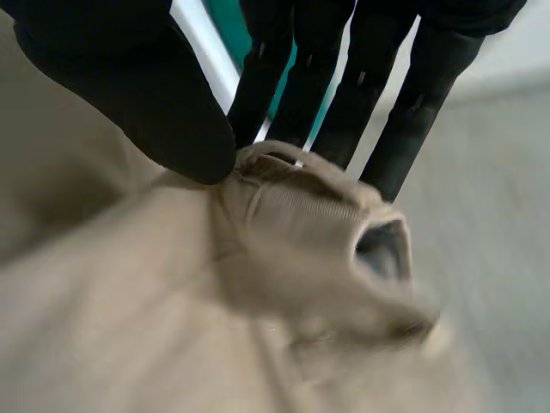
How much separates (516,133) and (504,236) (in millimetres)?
243

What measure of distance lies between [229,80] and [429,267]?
18.93 inches

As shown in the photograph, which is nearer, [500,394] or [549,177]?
[500,394]

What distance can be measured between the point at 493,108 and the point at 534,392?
56.6cm

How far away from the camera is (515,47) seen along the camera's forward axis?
709 mm

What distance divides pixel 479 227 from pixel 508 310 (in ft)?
0.50

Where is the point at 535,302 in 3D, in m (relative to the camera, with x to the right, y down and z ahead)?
(0.421, 0.158, 0.535)

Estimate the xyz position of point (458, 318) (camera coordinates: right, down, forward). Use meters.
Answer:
(0.311, 0.192, 0.561)

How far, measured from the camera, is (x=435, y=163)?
0.73 m

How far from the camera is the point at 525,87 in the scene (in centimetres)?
75.2

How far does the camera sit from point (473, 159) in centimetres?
70.3

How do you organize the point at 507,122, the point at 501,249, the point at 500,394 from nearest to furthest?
the point at 500,394 → the point at 501,249 → the point at 507,122

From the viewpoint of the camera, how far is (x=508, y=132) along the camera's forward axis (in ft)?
2.32

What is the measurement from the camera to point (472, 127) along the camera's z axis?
2.441 feet

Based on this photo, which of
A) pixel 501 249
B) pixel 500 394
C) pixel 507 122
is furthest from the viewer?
pixel 507 122

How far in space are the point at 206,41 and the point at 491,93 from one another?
2.335ft

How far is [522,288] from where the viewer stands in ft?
1.81

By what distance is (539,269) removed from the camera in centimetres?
55.7

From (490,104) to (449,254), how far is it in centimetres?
38.5

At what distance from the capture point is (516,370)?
1.641 feet

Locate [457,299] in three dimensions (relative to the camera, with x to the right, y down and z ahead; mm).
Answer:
(318, 165, 576)

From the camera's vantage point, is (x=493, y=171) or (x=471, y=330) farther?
(x=493, y=171)
